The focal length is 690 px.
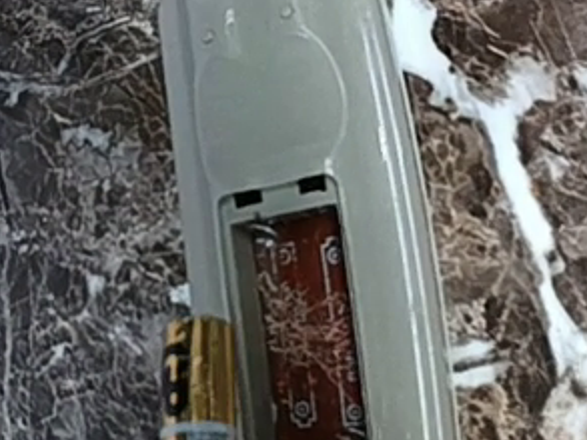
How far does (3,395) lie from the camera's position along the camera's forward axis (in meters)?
0.171

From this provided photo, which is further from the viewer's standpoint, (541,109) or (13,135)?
(13,135)

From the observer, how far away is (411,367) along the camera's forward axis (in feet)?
0.381

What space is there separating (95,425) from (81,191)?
0.059 metres

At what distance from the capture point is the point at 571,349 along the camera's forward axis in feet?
0.410

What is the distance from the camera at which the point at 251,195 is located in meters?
0.128

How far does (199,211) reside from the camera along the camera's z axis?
133mm

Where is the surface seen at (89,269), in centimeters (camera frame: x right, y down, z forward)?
(-5.0, 1.2, 16.4)

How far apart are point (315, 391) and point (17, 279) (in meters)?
0.091

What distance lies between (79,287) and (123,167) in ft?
0.106

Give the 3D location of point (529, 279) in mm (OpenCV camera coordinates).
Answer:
(46, 12, 129)

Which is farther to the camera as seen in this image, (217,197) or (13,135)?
(13,135)

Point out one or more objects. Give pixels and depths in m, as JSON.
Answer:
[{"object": "remote control", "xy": [313, 105], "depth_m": 0.124}]

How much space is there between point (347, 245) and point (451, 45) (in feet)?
0.164

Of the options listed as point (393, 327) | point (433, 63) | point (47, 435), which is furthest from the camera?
point (47, 435)

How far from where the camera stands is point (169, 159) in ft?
0.523

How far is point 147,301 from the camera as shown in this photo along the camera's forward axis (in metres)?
0.158

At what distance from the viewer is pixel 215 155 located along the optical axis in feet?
0.426
